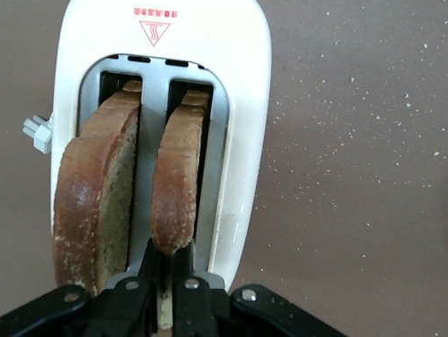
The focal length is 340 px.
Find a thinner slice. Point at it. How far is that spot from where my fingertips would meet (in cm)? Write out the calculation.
Where the fingertips would meet: pixel (170, 257), depth ≈ 16.4 cm
Thinner slice: pixel (178, 168), depth ≈ 13.7 cm
Forward = object depth − fingertip depth = 13.7 − 16.4 = -2.7 cm
Right of the fingertips ≈ 0.5 cm
Down from the fingertips ≈ -4.6 cm
Distance = √(forward² + right² + down²) = √((-2.7)² + 0.5² + (-4.6)²) = 5.4 cm
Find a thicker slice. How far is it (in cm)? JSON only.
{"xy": [96, 187], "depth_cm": 13.3}
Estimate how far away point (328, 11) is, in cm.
32.1
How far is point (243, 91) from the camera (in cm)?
18.6
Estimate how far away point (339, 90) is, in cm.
33.3
